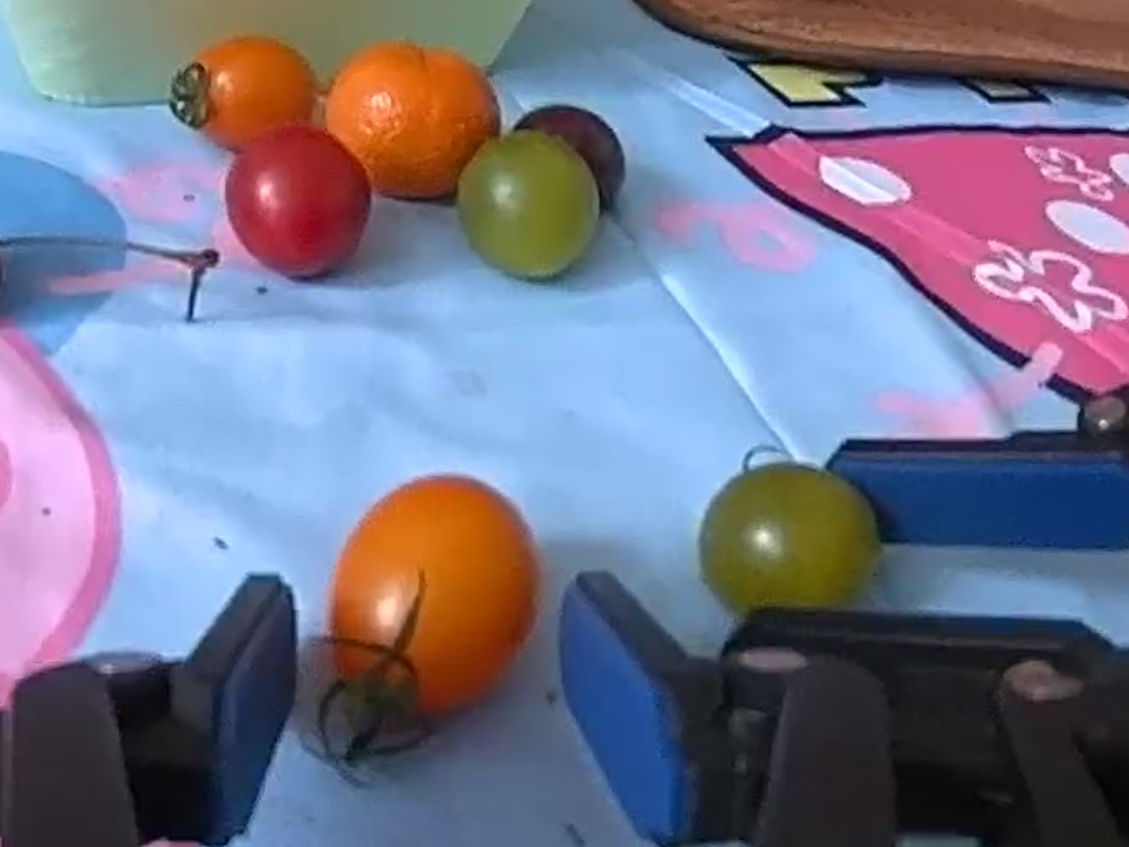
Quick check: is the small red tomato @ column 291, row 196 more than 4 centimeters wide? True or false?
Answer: false
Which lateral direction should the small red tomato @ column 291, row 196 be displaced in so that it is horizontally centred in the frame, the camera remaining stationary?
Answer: right
